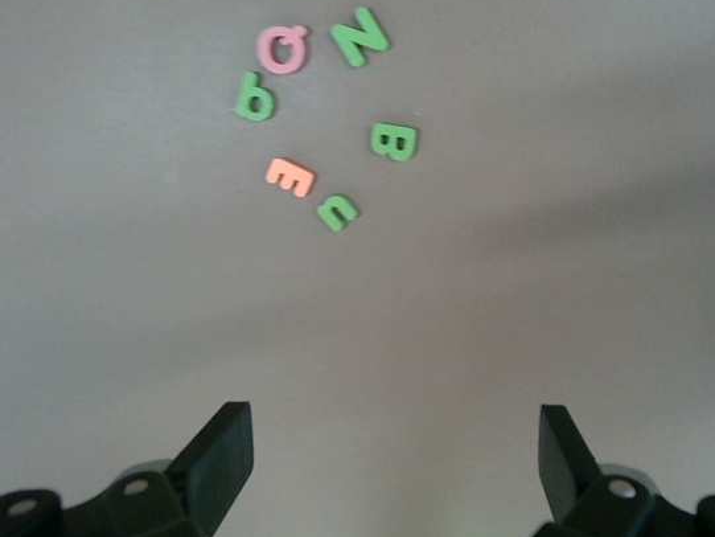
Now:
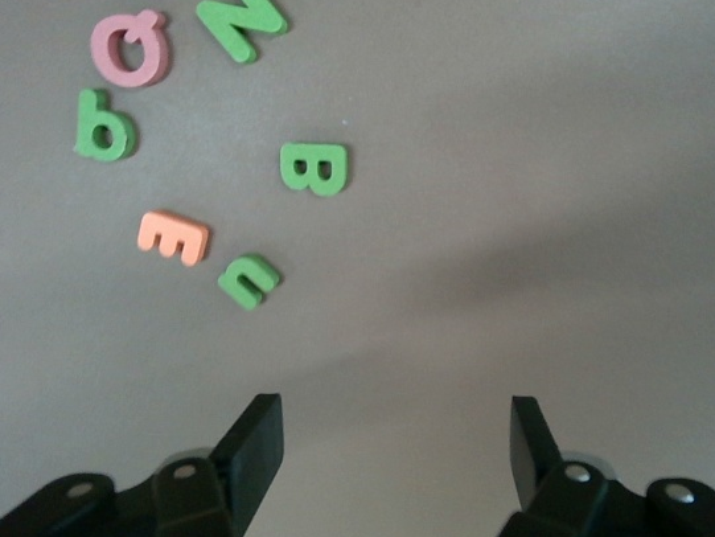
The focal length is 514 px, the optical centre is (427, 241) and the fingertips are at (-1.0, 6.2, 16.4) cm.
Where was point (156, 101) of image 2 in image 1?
[293, 84]
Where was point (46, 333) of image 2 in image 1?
[190, 234]
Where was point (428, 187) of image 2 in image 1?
[468, 162]
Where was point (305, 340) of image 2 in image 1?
[371, 258]
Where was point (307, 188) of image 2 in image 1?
[387, 154]
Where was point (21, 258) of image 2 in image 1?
[182, 180]
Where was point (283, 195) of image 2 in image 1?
[369, 157]
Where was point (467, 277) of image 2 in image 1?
[490, 229]
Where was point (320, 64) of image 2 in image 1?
[406, 73]
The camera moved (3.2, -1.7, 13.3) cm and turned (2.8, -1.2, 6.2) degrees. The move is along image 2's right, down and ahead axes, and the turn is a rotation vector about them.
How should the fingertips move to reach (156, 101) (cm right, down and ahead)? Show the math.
Same point in image 1: (293, 84)
Lens distortion: small
Corrected for the turn = (293, 84) rotated by (-2.8, 1.2, -6.2) degrees = (292, 126)
Disparity in x = 292 - 156 = 136 px
Pixels from centre = 292 - 427 = -135 px
Depth = (focal length * move right - pixels from centre * move ahead) / disparity = (514 * 3.2 - (-135) * 13.3) / 136 = (1644.8 - (-1795.5)) / 136 = 3440.3 / 136 = 25.3 cm
Right of the camera ≈ -13.5 cm
Down from the camera ≈ -7.0 cm
Offset = (right, down, depth) - fingertips = (-13.5, -7.0, 25.3) - (-1.0, 6.2, 16.4) = (-12.5, -13.2, 8.9) cm
If I closed now, would that point be between the fingertips? no
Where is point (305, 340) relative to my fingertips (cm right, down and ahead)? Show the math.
Same point in image 1: (371, 258)
Lens distortion: small
Corrected for the turn = (371, 258) rotated by (-2.8, 1.2, -6.2) degrees = (385, 288)
Disparity in x = 385 - 305 = 80 px
Pixels from centre = 385 - 427 = -42 px
Depth = (focal length * move right - pixels from centre * move ahead) / disparity = (514 * 3.2 - (-42) * 13.3) / 80 = (1644.8 - (-558.6)) / 80 = 2203.4 / 80 = 27.5 cm
Right of the camera = (x - centre x) * depth / focal length = (305 - 427) * 27.5 / 514 = -6.5 cm
Down from the camera = (y - centre y) * depth / focal length = (340 - 241) * 27.5 / 514 = 5.3 cm
Offset = (right, down, depth) - fingertips = (-6.5, 5.3, 27.5) - (-1.0, 6.2, 16.4) = (-5.5, -0.9, 11.1) cm
If I closed now, would that point be between the fingertips? no
